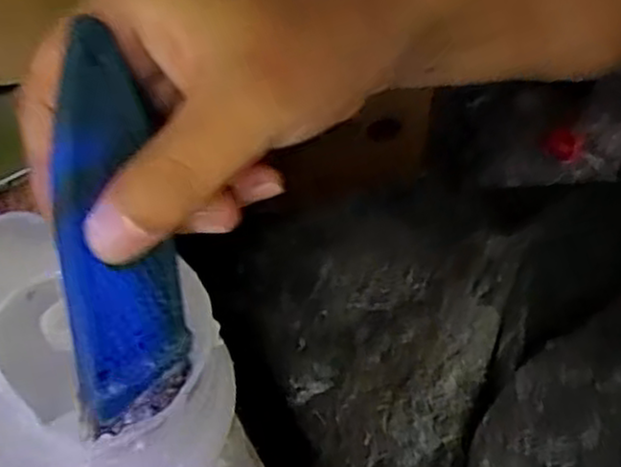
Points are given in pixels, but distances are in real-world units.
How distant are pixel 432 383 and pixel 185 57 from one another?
244mm

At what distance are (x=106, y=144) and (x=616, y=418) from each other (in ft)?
0.870

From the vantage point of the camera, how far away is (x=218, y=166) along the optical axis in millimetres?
209

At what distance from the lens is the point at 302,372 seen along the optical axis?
43.7 cm

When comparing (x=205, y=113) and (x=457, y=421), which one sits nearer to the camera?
(x=205, y=113)

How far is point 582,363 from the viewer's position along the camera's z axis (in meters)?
0.371

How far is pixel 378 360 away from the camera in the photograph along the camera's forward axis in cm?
43.2

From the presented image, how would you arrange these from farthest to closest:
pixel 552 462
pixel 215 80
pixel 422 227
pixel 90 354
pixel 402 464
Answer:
1. pixel 422 227
2. pixel 402 464
3. pixel 552 462
4. pixel 90 354
5. pixel 215 80

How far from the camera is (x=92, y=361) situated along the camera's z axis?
9.06 inches

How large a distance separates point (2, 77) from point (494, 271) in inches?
11.11

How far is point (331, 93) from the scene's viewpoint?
221 millimetres

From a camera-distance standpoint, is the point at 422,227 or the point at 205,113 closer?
the point at 205,113

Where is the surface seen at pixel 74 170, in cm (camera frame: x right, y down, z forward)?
(-6.7, -1.8, 21.0)

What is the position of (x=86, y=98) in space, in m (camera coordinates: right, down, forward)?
(-0.062, -0.037, 0.205)

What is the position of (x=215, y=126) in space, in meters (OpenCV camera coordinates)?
(-0.026, -0.029, 0.204)

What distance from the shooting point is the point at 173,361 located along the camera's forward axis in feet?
0.805

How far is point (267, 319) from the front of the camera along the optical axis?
458 millimetres

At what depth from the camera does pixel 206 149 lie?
8.08 inches

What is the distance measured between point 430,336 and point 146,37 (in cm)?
26.3

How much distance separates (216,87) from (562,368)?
25.1 cm

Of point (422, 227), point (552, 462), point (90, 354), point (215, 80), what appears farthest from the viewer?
point (422, 227)

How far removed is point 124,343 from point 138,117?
0.072 metres

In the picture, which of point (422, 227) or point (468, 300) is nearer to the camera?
point (468, 300)
